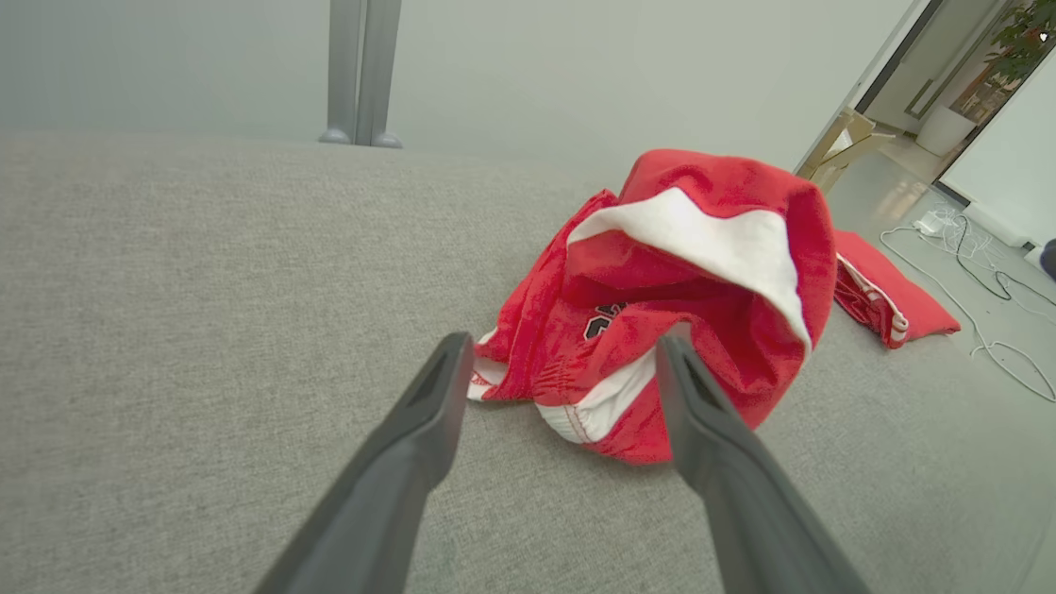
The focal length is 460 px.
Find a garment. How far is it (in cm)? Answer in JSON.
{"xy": [701, 251], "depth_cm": 17.2}
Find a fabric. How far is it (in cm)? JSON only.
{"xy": [881, 298], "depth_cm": 39.4}
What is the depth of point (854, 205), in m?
2.318
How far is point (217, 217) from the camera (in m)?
0.239
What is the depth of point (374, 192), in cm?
30.5
